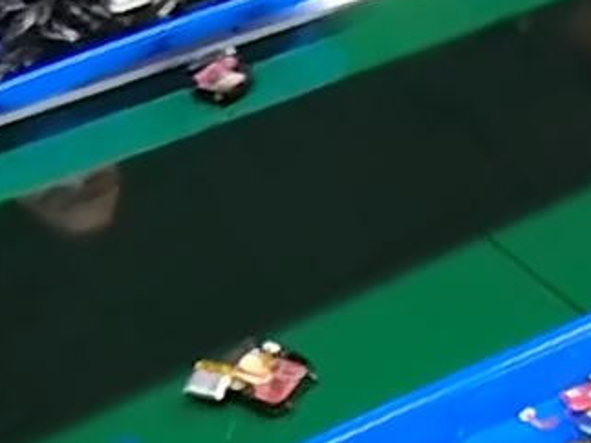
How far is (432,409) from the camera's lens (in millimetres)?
499

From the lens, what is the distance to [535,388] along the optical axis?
50.4 centimetres

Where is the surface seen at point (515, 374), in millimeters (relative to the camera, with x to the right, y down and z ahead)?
(108, 75, 513)

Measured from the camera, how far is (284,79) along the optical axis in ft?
2.50

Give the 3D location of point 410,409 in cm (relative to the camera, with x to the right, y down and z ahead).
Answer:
(5.5, 8.9, 49.8)

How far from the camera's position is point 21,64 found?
74.0 cm

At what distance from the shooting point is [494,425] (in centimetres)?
49.2

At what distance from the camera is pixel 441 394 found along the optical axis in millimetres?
507

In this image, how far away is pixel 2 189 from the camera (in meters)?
0.76

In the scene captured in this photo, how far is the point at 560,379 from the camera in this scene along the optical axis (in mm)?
508

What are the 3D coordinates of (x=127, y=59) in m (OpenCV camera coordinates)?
(-0.120, -0.115, 0.754)

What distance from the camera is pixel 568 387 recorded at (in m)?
0.51
